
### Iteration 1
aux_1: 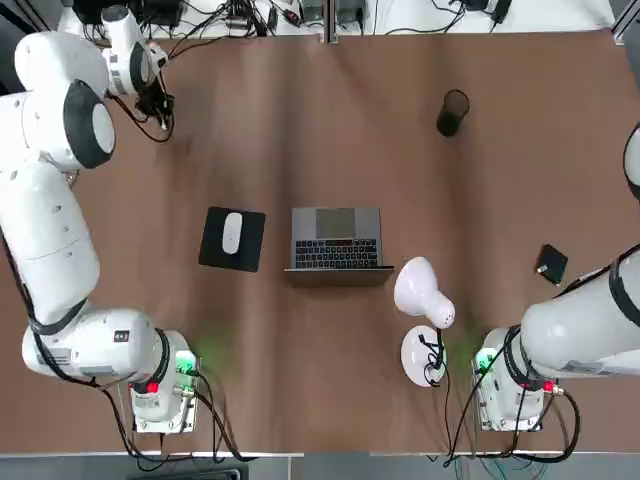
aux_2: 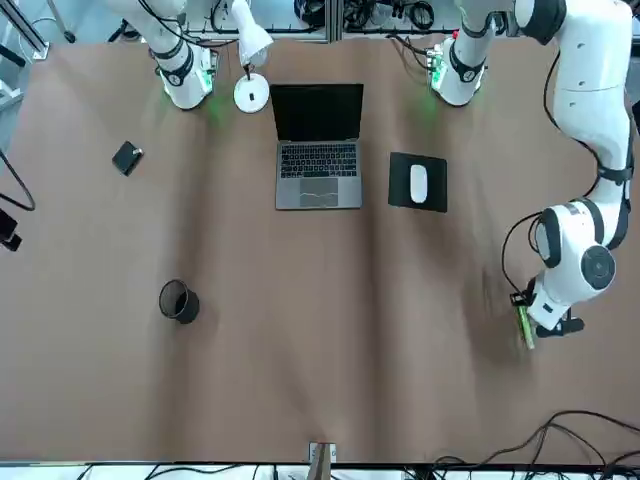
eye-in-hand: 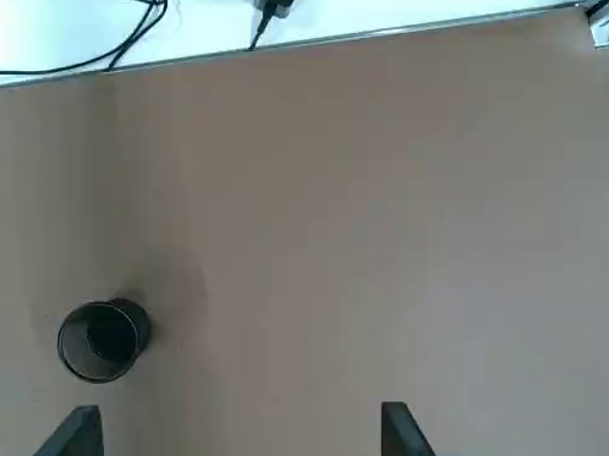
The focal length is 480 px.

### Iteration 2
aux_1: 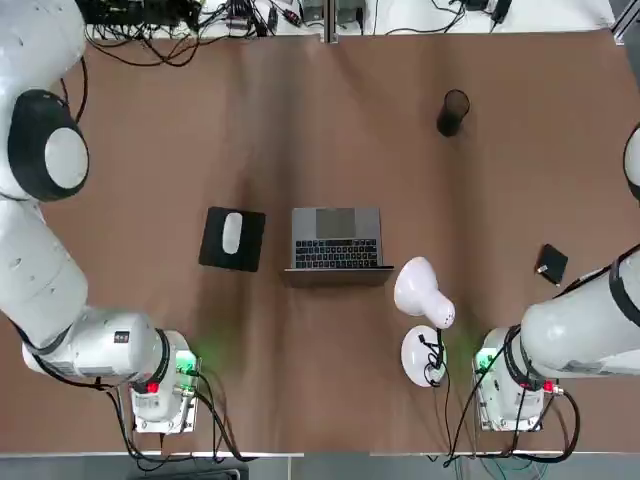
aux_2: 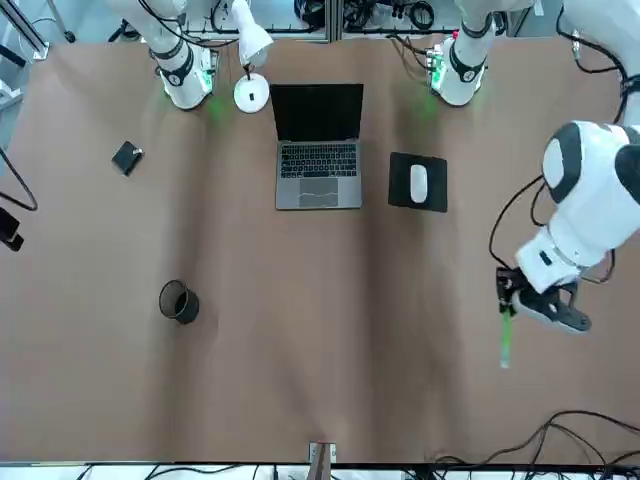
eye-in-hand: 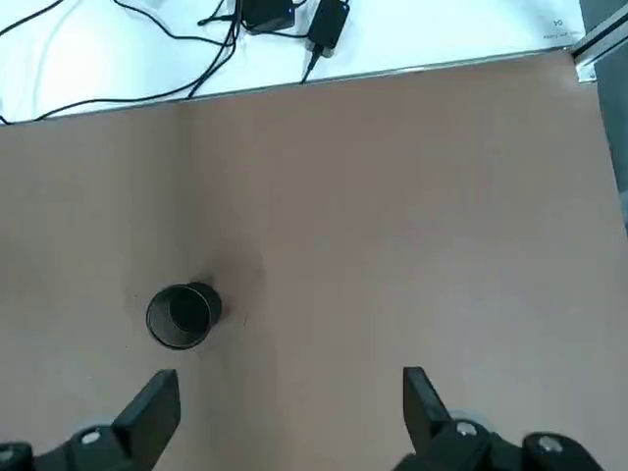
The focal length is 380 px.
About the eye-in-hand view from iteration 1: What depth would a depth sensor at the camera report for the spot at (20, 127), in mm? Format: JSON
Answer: {"value_mm": 605}
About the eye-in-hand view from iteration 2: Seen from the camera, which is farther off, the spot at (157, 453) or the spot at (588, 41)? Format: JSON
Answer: {"value": "spot at (588, 41)"}
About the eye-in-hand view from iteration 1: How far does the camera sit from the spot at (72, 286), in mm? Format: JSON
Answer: {"value_mm": 596}
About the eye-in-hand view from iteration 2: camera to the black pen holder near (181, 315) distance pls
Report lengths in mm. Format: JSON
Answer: {"value_mm": 611}
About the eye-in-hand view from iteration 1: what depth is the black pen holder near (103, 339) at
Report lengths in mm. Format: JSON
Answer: {"value_mm": 590}
